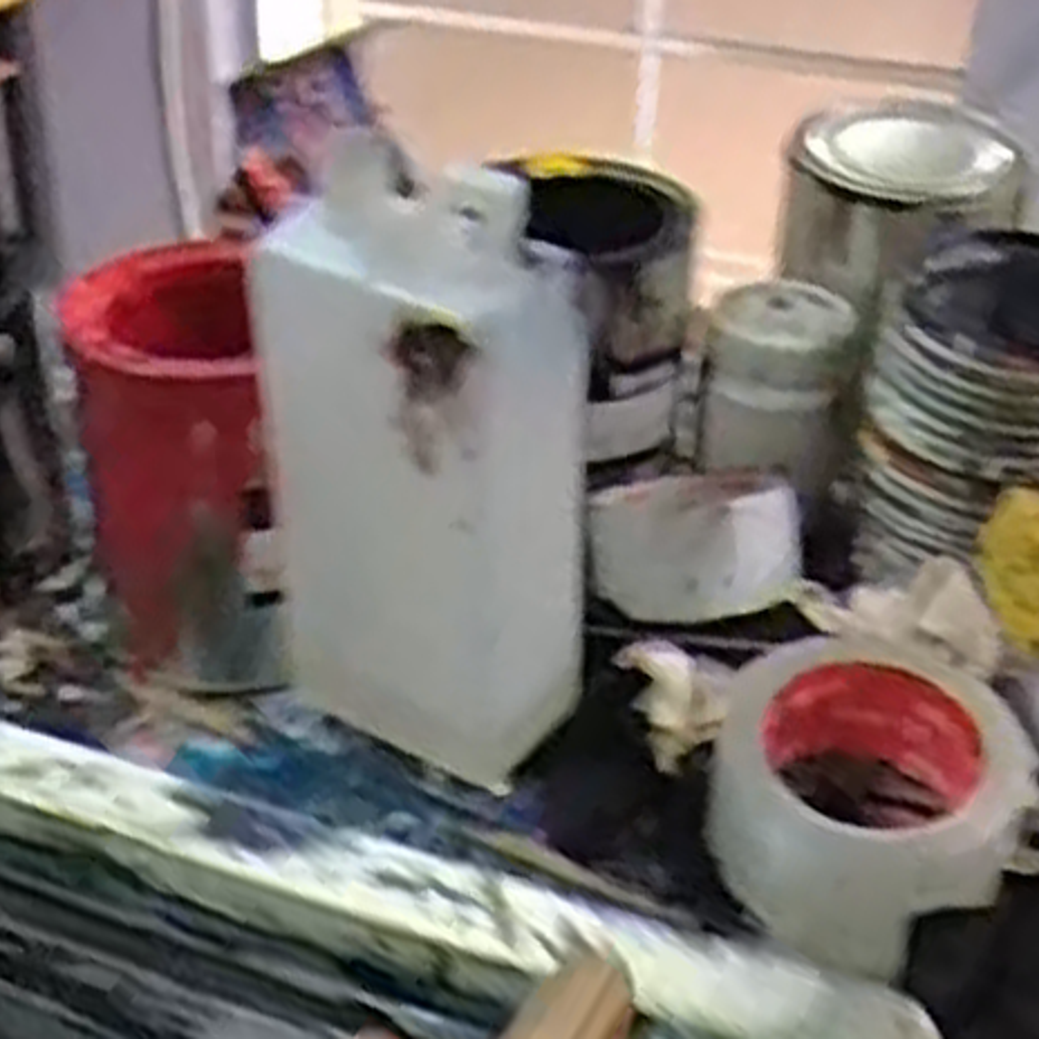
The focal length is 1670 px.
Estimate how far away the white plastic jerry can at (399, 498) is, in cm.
57.7
